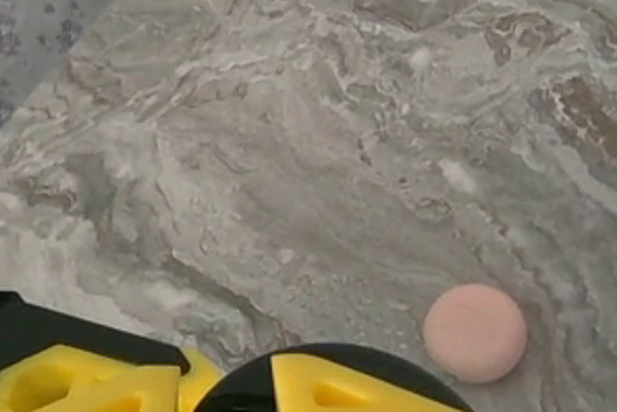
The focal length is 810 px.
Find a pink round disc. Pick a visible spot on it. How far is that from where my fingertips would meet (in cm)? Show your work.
Where the fingertips would meet: at (225, 400), depth ≈ 9.3 cm
Pink round disc: at (474, 329), depth ≈ 39.4 cm
Ahead = object depth - fingertip depth = 39.4 - 9.3 = 30.1 cm
Right of the fingertips ≈ 12.5 cm
Down from the fingertips ≈ 8.0 cm
Distance = √(ahead² + right² + down²) = √(30.1² + 12.5² + 8.0²) = 33.6 cm
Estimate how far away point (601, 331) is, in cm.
38.4
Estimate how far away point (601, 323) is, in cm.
38.7
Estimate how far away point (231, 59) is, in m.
0.667
